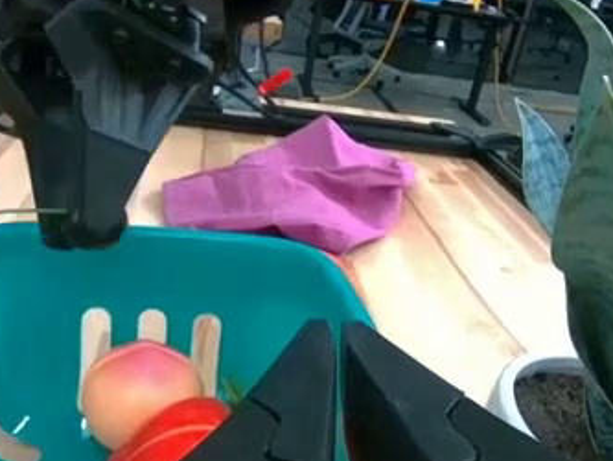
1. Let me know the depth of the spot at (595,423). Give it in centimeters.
I'd estimate 22.8 centimeters.
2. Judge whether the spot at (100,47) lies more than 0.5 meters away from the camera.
no
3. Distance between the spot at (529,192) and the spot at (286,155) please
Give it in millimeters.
418 millimeters or so.
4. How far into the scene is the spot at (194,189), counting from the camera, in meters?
I'd say 0.521 meters.
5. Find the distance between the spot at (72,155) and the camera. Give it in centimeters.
Around 21.4 centimeters.
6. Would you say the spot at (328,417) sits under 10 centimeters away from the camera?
yes
